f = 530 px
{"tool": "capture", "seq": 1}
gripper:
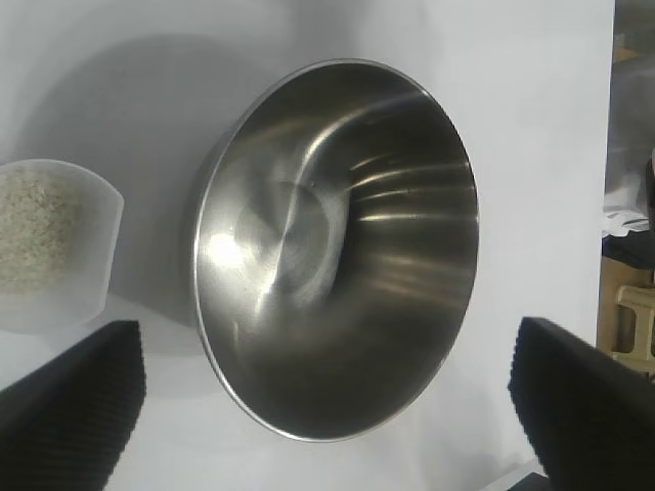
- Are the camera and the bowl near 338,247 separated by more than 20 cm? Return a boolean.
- true
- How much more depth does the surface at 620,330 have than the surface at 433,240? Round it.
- Roughly 176 cm farther from the camera.
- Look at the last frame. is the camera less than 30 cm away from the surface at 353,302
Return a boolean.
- false
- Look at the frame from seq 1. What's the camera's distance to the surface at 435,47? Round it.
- Looks like 46 cm.
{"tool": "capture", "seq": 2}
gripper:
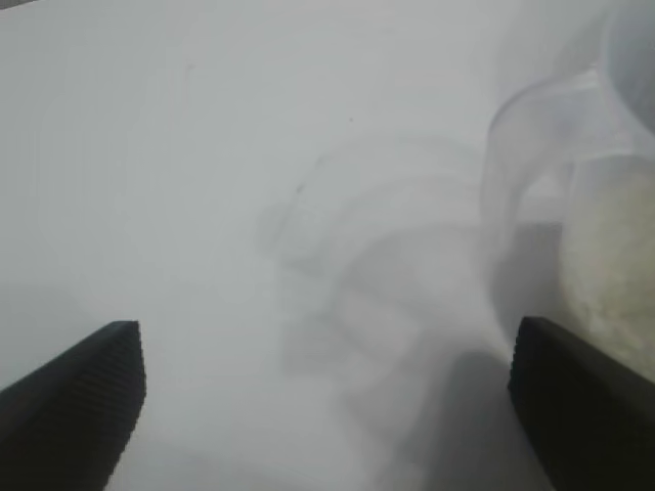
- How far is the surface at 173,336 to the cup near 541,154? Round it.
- I get 14 cm.
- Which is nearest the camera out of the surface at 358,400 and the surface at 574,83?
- Going with the surface at 358,400.
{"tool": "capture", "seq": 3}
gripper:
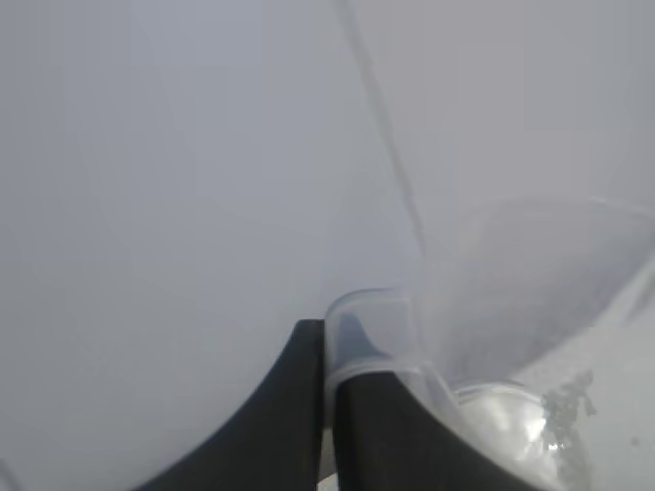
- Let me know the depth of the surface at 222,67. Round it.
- Its depth is about 41 cm.
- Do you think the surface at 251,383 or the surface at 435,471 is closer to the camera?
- Pretty sure it's the surface at 435,471.
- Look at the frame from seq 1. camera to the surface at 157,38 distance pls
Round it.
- That's 32 cm.
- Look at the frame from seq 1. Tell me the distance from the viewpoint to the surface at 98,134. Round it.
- Somewhere near 30 cm.
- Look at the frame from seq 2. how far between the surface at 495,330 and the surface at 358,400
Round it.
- They're about 4 cm apart.
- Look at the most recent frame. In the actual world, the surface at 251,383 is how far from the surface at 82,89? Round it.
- roughly 26 cm
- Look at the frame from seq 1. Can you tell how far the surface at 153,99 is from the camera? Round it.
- Close to 32 cm.
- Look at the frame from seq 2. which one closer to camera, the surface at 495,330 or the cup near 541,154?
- The nearer one is the surface at 495,330.
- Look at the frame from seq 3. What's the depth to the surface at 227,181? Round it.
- 41 cm or so.
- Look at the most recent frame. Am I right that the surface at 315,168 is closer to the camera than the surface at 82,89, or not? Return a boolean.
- false
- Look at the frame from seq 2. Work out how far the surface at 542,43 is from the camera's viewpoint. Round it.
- About 22 cm.
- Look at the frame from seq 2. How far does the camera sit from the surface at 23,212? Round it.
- The camera is 21 cm from the surface at 23,212.
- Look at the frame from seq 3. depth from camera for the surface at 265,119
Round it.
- The surface at 265,119 sits about 42 cm away.
